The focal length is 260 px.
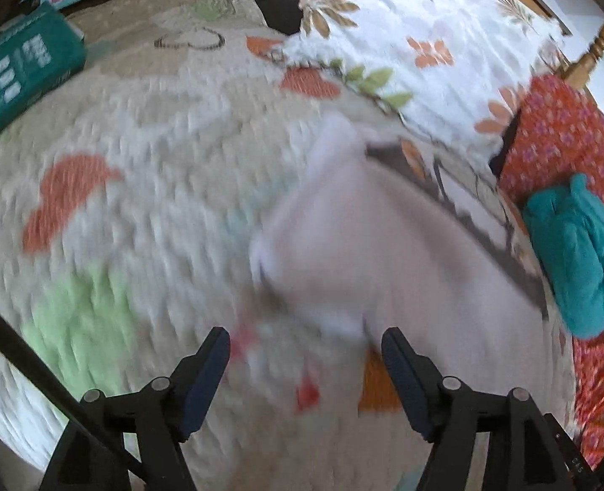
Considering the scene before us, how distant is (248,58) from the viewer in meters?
0.281

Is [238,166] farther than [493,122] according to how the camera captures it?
No

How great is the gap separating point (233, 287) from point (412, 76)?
0.368 m

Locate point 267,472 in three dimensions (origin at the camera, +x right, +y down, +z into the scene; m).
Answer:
(-0.020, 0.121, 0.098)

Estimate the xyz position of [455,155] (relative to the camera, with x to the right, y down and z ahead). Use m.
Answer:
(0.252, -0.153, 0.357)

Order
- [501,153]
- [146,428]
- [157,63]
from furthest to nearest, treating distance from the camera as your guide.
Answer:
[501,153] > [157,63] > [146,428]

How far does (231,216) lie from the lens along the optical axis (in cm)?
17.3

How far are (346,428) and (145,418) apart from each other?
12.1 cm

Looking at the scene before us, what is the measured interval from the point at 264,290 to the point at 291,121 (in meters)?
0.185

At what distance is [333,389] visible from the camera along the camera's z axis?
13.7cm

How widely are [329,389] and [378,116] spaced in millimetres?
334

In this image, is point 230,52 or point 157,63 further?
point 230,52

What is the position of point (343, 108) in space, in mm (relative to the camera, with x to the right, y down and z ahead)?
(52, -176, 297)

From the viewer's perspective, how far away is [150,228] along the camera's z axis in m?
0.143

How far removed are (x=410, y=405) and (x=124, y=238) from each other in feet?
0.553

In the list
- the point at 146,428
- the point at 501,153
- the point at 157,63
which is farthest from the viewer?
the point at 501,153

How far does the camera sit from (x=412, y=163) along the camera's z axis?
0.296 metres

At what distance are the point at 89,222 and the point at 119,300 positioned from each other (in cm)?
5.6

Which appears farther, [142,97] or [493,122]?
[493,122]

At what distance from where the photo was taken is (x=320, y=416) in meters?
0.126

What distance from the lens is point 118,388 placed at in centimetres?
9.1

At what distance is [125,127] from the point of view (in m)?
0.168

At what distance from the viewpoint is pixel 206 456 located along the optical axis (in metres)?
0.093
